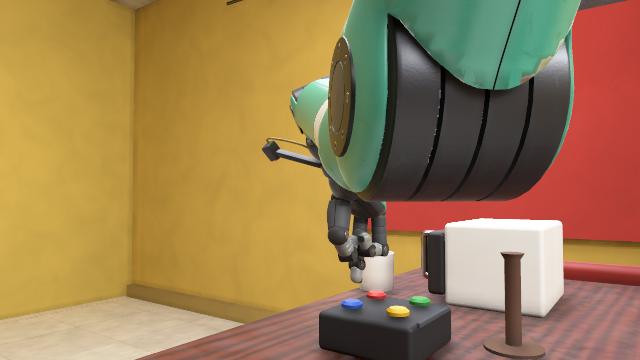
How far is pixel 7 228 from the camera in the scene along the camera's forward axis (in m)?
3.776

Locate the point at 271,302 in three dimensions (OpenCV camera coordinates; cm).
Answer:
(-38.2, 96.4, 354.2)

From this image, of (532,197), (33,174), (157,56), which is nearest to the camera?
(532,197)

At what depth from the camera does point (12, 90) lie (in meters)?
3.829

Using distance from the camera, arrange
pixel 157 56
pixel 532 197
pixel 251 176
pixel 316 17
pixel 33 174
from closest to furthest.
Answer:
pixel 532 197
pixel 316 17
pixel 251 176
pixel 33 174
pixel 157 56

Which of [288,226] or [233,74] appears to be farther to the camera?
[233,74]

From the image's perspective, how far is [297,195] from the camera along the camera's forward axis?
11.219ft

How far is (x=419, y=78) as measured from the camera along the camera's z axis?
17.7cm

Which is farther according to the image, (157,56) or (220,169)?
(157,56)

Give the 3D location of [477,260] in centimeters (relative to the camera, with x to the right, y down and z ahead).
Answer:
(33.1, 16.9, 94.6)

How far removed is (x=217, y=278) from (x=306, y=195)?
121.2 centimetres

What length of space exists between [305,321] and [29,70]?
4.158 meters

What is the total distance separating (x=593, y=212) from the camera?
7.390 feet

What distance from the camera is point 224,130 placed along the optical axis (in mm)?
3914

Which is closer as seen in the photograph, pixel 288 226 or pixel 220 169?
pixel 288 226

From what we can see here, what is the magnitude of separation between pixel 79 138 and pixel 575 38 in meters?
4.110

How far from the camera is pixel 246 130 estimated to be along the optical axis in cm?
375.7

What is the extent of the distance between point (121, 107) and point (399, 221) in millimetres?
3254

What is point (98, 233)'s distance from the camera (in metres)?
4.403

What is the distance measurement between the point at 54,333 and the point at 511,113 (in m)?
3.953

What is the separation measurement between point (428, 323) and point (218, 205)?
343.4 cm

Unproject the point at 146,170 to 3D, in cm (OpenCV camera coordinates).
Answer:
(-176.3, -9.7, 457.5)

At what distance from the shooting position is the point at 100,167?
4.434 m
